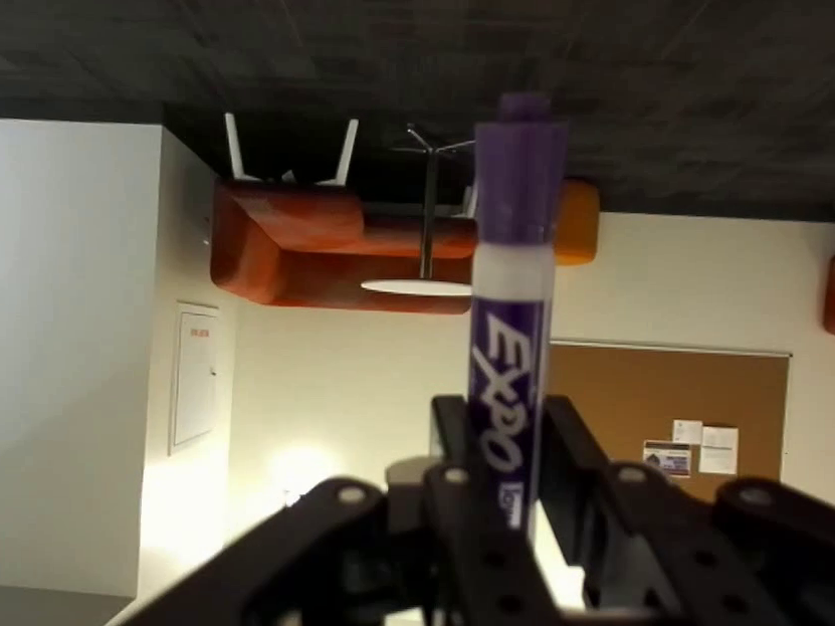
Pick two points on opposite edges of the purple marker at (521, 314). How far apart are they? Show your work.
Real size ≈ 1.6 cm
Edge pixels: (472, 310), (549, 317)
Size in pixels = √((549 - 472)² + (317 - 310)²) = 77 px
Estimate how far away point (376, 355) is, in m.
4.650
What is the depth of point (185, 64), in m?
2.810
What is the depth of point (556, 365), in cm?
456.7
